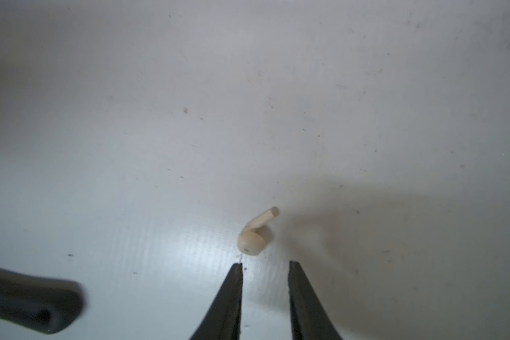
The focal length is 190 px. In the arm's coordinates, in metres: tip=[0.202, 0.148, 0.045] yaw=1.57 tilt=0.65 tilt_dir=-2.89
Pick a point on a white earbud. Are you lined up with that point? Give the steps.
White earbud: at (252, 243)
Going straight down, the gripper lands at: (273, 253)
Offset right in the image ≈ -0.014 m
Offset up in the image ≈ 0.006 m
Image right, in the arm's axes = (cos(yaw), sin(yaw)) = (cos(1.57), sin(1.57)) = (0.001, 1.000)
Image up, in the arm's axes = (-sin(yaw), cos(yaw)) = (-1.000, 0.001)
Move = offset right × image right + offset up × image up = -0.014 × (0.001, 1.000) + 0.006 × (-1.000, 0.001) = (-0.006, -0.014) m
Goal = tip + move = (0.202, 0.148) + (-0.006, -0.014) = (0.196, 0.134) m
Distance to move = √((-0.006)² + (-0.014)²) = 0.015 m
Lined up (within 0.02 m)? 0.015 < 0.02, so yes
